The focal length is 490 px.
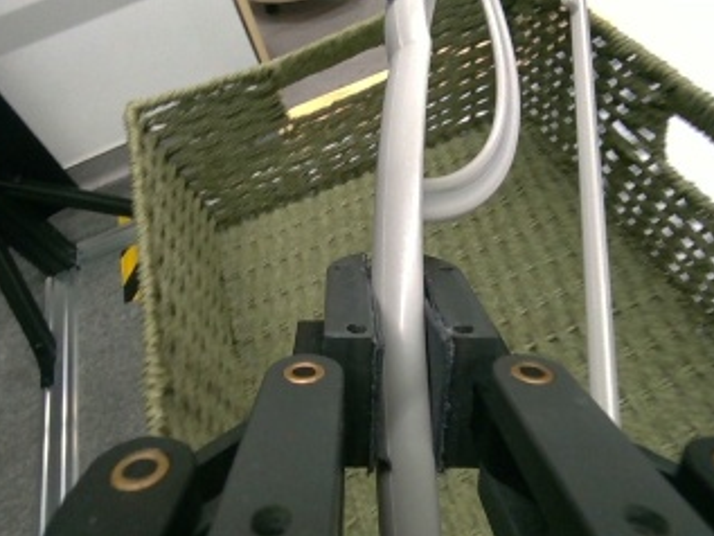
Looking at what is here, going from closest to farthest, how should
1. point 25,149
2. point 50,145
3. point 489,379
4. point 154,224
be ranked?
point 489,379
point 154,224
point 25,149
point 50,145

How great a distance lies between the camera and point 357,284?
9.8 cm

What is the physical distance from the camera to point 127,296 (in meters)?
1.17

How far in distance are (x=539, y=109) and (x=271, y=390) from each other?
1.091ft

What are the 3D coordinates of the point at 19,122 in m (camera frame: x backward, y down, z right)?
(-1.035, -0.318, -0.738)

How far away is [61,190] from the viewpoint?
115.2cm

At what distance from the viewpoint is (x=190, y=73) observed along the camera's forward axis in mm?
1307

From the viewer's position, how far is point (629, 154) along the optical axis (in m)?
0.27

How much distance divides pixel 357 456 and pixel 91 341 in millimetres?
1216

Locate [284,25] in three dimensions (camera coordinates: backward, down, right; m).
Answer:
(-1.712, -0.856, -0.255)

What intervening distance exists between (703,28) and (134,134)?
0.45 metres

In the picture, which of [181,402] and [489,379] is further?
[181,402]

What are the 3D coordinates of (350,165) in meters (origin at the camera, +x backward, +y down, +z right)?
(-0.371, -0.078, -0.005)

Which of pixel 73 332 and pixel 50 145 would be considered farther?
pixel 50 145

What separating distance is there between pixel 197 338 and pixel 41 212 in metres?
1.22

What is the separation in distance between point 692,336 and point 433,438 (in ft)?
0.79

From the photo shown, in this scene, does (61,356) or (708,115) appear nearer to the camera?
(708,115)

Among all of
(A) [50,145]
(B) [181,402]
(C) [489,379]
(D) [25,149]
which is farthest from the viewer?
(A) [50,145]

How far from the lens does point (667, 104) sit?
0.745 feet

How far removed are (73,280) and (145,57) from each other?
0.61 m

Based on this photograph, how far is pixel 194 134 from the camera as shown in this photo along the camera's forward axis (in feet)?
1.04

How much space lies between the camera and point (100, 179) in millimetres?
1401

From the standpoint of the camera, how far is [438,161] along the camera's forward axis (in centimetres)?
37.3
